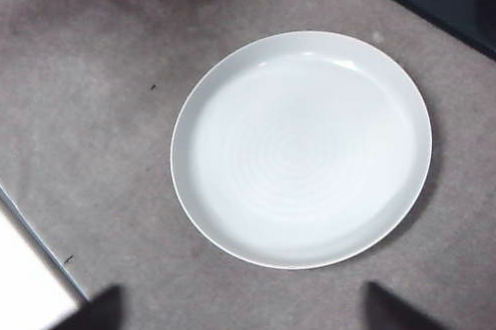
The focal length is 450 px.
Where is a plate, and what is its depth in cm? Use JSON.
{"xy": [301, 145], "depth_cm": 33.5}
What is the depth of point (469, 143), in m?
0.311
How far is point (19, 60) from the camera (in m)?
0.433
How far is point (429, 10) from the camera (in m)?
0.344
